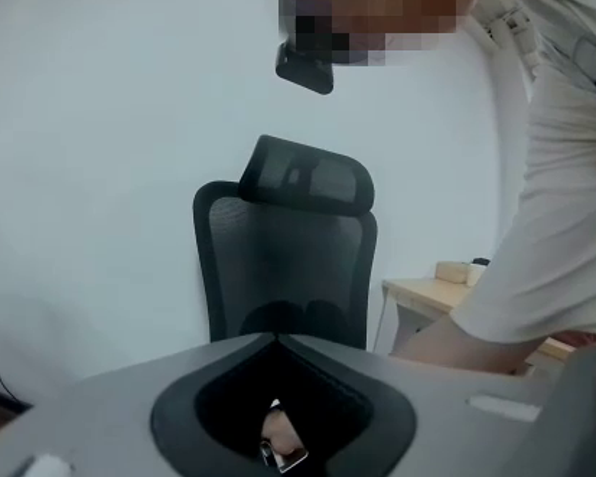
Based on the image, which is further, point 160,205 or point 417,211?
point 417,211

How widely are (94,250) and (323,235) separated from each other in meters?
0.566

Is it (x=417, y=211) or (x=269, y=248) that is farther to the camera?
(x=417, y=211)

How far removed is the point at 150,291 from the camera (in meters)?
0.450

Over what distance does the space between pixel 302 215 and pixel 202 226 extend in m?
0.233

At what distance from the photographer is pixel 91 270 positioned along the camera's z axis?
38.2 cm

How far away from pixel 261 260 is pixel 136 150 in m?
0.399

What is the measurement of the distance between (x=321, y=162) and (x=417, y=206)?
0.477 metres

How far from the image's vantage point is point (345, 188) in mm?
540

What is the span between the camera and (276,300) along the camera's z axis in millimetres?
517

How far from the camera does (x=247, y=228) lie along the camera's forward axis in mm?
474

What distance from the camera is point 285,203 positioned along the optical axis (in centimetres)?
49.4

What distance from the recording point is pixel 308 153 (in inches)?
18.89

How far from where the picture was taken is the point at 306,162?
0.484 meters

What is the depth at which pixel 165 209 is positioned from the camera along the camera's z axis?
1.476 ft

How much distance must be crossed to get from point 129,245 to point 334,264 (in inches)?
20.15

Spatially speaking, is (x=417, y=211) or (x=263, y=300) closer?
(x=263, y=300)

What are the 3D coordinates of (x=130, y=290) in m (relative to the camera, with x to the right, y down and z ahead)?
(-0.400, 0.129, 0.428)

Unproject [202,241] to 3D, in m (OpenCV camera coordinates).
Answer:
(-0.200, 0.006, 0.430)

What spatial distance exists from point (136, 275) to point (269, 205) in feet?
1.193

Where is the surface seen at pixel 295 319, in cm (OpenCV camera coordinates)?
(-0.5, 20.7, 53.9)
